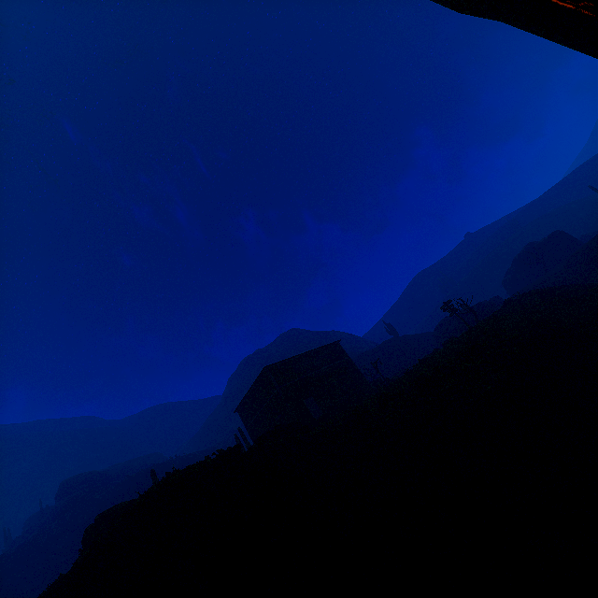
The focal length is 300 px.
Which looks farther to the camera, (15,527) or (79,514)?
(15,527)

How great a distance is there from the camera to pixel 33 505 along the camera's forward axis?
201 ft

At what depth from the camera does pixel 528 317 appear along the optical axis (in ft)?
60.1

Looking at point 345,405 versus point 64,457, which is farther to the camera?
point 64,457

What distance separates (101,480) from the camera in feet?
164

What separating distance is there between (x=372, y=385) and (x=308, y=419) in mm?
9227

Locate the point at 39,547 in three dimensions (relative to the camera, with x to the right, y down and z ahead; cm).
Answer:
(-3290, 3148, 3794)

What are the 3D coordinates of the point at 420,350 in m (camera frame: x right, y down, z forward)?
(19.12, 8.19, 47.25)

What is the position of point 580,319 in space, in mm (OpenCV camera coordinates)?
(14678, 1047, 15578)

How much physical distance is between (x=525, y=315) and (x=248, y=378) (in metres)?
60.1

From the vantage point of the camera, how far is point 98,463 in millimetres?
76875

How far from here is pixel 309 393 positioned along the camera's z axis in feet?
86.4

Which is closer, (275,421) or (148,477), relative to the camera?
(275,421)

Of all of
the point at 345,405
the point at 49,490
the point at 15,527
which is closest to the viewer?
the point at 345,405

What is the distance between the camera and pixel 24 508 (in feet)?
198

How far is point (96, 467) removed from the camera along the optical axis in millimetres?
74750

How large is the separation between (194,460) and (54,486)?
143 ft

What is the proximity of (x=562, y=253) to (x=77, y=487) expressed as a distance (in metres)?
82.0

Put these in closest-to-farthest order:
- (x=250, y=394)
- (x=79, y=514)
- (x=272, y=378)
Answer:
(x=272, y=378)
(x=250, y=394)
(x=79, y=514)

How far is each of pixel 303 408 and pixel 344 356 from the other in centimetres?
871

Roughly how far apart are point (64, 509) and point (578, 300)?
215ft

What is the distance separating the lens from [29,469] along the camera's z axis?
2923 inches

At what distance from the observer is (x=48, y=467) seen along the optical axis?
74.4 metres
